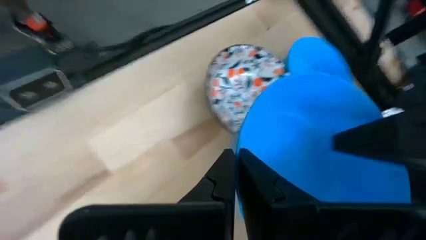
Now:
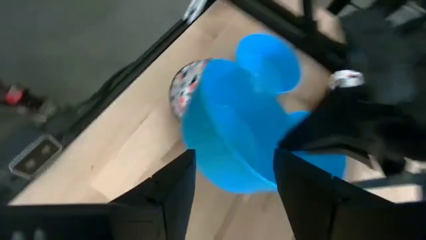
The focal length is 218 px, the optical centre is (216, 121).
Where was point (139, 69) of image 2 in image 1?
[180, 32]
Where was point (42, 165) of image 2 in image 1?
[42, 101]
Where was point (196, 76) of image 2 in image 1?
[239, 61]
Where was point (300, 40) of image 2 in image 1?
[355, 62]
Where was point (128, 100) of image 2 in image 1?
[158, 62]
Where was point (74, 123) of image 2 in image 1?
[91, 66]
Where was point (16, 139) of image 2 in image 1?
[21, 60]
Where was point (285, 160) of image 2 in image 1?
on the gripper
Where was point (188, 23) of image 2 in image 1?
[246, 2]
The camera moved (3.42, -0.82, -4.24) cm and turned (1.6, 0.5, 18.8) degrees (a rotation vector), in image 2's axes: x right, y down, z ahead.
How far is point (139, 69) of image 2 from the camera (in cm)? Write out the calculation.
Same point in image 1: (180, 32)
Lens distortion: small
Corrected for the turn = (180, 32) rotated by (-1.6, -0.5, -18.8) degrees = (153, 55)
Disparity in x = 153 - 139 = 14 px
Pixels from centre = 153 - 216 = -63 px
Depth = (focal length * move right - pixels from centre * move ahead) / disparity = (218 * 3.42 - (-63) * (-4.24)) / 14 = (745.56 - 267.12) / 14 = 478.44 / 14 = 34.2 cm
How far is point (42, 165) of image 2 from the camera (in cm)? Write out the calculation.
Same point in image 1: (42, 101)
Lens distortion: small
Corrected for the turn = (42, 101) rotated by (-1.6, -0.5, -18.8) degrees = (42, 165)
Disparity in x = 42 - 42 = 0 px, too small to triangulate
Depth by eye ~ 24.1 cm
